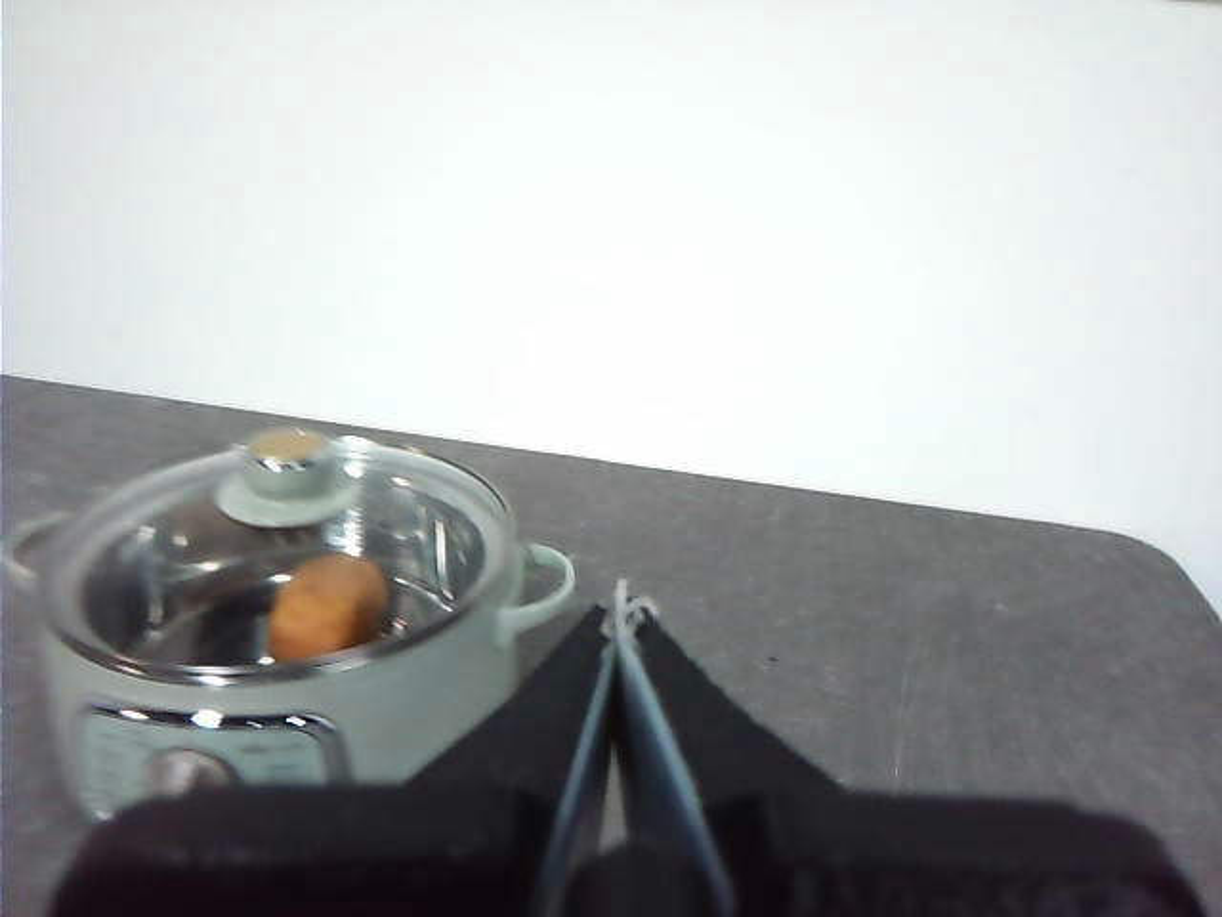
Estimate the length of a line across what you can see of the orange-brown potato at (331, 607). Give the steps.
Physical size ≈ 6.7 cm
Edges: (270, 607), (388, 607)
Size in pixels = 388 - 270 = 118 px
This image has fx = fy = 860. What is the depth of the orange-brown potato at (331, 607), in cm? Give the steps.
Depth = focal length * physical size / size in pixels = 860 * 6.7 / 118 = 48.8 cm
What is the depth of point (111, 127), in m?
0.81
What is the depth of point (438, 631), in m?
0.41
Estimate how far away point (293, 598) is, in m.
0.48
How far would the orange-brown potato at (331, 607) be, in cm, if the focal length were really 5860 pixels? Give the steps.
Depth = focal length * physical size / size in pixels = 5860 * 6.7 / 118 = 332.7 cm
